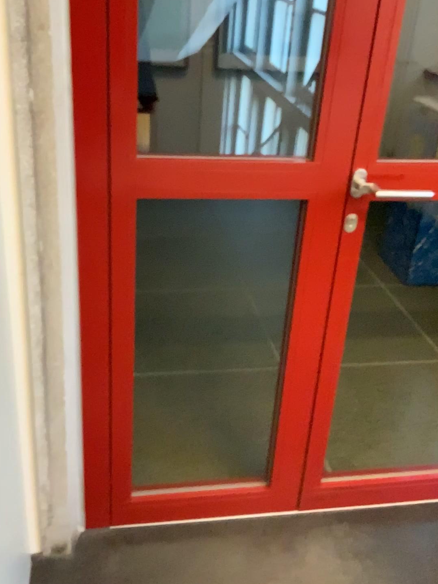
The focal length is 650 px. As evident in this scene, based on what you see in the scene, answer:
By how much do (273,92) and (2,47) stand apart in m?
3.14

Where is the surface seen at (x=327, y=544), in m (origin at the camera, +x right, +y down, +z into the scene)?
(0.31, 0.72, 1.89)

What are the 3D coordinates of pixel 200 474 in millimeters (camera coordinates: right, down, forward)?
(-61, 584, 2117)

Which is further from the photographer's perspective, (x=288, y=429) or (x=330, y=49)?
(x=288, y=429)

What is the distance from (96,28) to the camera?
4.12 ft

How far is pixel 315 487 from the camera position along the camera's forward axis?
197 centimetres

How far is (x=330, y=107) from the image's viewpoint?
141cm

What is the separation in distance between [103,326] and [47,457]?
370mm

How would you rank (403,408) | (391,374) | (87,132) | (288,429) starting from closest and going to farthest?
(87,132) < (288,429) < (403,408) < (391,374)

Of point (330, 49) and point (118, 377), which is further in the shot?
point (118, 377)

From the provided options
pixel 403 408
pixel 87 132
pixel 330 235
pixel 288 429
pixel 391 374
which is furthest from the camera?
pixel 391 374

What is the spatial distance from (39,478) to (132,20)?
1142mm

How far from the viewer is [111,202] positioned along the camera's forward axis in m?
1.44

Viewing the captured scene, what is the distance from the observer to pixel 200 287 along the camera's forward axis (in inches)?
127

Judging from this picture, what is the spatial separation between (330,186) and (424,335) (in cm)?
169

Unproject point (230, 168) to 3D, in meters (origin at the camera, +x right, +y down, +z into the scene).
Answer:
(0.03, -0.28, 1.45)

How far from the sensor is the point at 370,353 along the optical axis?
111 inches

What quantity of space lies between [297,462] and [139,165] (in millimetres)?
988

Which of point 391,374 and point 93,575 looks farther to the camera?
point 391,374

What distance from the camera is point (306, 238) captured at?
1598 millimetres

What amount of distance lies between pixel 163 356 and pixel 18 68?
5.34ft

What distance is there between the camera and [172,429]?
7.57 ft

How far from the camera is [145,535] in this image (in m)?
1.87
